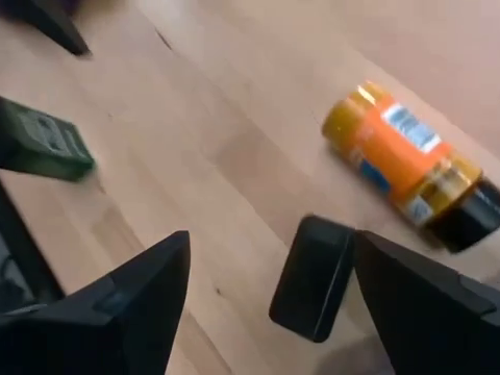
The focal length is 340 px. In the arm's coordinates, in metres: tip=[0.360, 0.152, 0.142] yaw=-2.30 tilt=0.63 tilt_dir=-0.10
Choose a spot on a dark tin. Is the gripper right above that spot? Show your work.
Dark tin: at (311, 275)
Going straight down, the gripper lands at: (321, 237)
Offset right in the image ≈ -0.005 m
Offset up in the image ≈ -0.019 m
Image right, in the arm's axes = (cos(yaw), sin(yaw)) = (cos(-2.30), sin(-2.30)) = (-0.666, -0.746)
Image up, in the arm's axes = (-sin(yaw), cos(yaw)) = (0.746, -0.666)
Move = offset right × image right + offset up × image up = -0.005 × (-0.666, -0.746) + (-0.019) × (0.746, -0.666) = (-0.011, 0.016) m
New position = tip + move = (0.360, 0.152) + (-0.011, 0.016) = (0.349, 0.168) m
Distance to move = √((-0.011)² + 0.016²) = 0.019 m
Lined up (within 0.02 m)? 0.019 < 0.02, so yes
